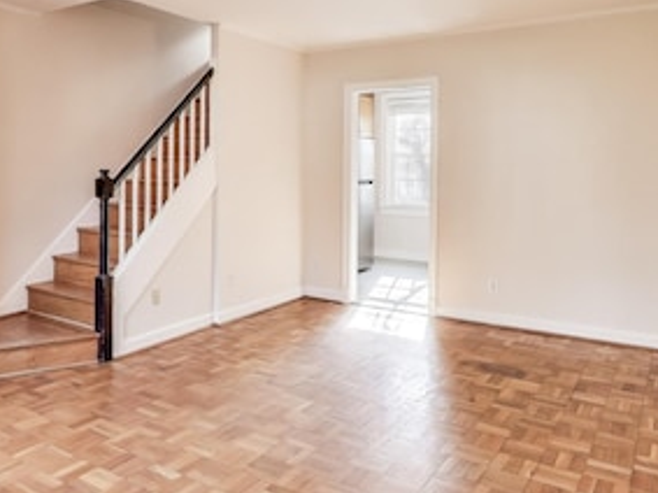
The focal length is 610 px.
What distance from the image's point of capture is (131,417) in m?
3.14

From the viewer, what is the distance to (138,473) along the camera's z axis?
2585mm

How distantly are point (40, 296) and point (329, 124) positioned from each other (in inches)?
119

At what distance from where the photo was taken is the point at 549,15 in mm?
4674

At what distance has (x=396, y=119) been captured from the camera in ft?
27.0

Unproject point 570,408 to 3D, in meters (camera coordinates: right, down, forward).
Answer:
(1.25, 0.83, 3.62)

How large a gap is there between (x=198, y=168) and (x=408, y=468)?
8.90 feet

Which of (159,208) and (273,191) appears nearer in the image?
(159,208)

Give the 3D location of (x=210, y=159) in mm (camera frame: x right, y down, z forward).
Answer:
(-961, -704, 4686)

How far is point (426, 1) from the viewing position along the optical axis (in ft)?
13.6

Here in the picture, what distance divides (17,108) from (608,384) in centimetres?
434

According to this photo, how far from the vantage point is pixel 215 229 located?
15.8ft

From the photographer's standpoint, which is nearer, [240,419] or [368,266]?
[240,419]

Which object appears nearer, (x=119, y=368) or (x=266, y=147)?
(x=119, y=368)

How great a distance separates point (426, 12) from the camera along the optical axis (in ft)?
14.7

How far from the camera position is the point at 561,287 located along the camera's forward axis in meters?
5.06

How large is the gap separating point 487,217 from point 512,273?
0.48 m

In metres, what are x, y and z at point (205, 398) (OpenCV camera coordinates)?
(-0.71, 0.83, 3.44)

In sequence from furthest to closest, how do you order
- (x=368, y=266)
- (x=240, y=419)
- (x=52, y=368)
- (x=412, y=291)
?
(x=368, y=266), (x=412, y=291), (x=52, y=368), (x=240, y=419)

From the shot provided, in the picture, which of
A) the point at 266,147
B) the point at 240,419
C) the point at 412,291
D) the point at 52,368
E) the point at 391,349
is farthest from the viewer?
the point at 412,291

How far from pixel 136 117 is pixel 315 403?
10.2 feet

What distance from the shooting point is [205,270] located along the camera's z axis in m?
4.80

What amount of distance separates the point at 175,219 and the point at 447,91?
254 centimetres
